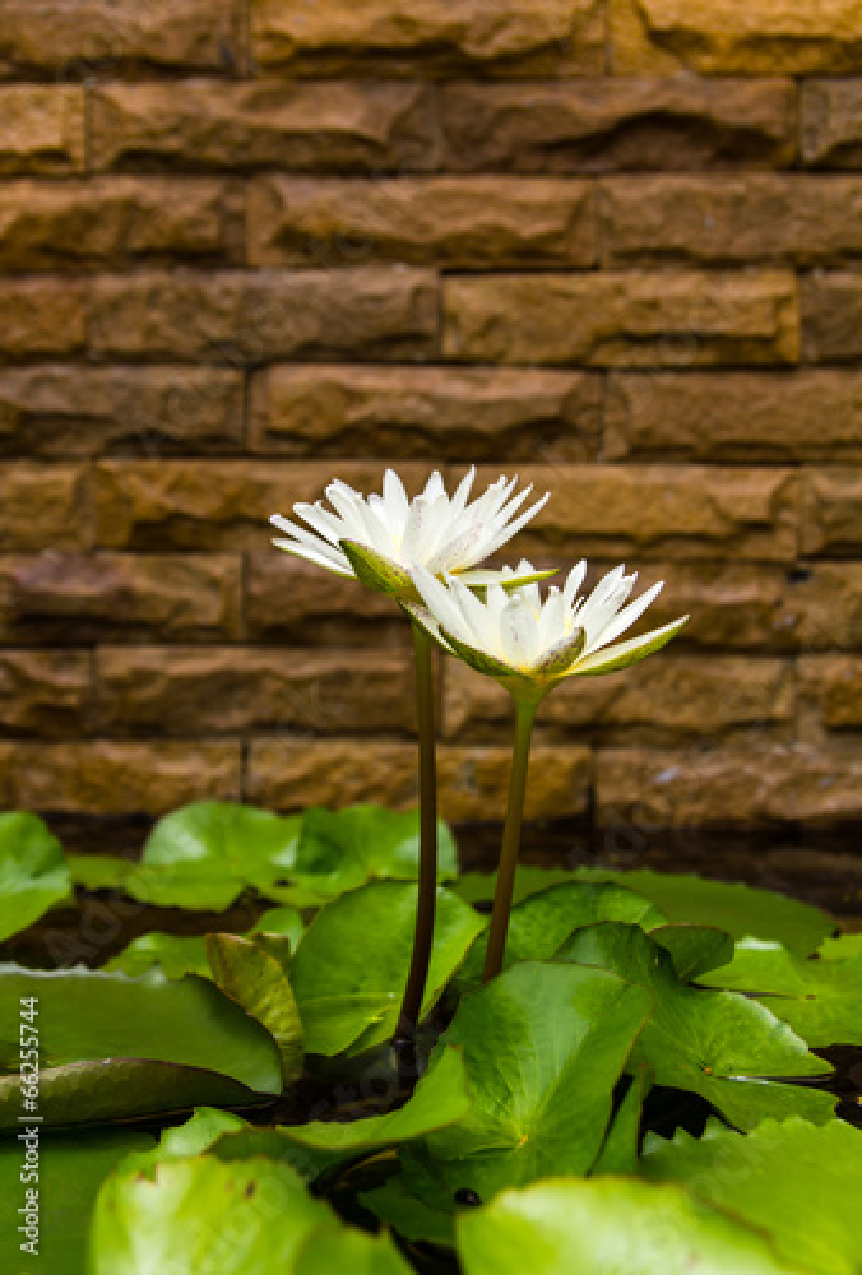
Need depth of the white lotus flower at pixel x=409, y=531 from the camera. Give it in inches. ~28.7in
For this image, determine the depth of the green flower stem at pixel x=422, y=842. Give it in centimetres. ~77.2cm
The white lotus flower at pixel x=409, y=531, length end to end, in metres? ~0.115m
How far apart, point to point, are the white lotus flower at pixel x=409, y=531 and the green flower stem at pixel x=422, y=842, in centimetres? ~14.2cm
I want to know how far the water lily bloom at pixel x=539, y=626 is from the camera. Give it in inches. ~27.8in
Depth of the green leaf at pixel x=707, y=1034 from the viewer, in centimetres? ~79.3cm
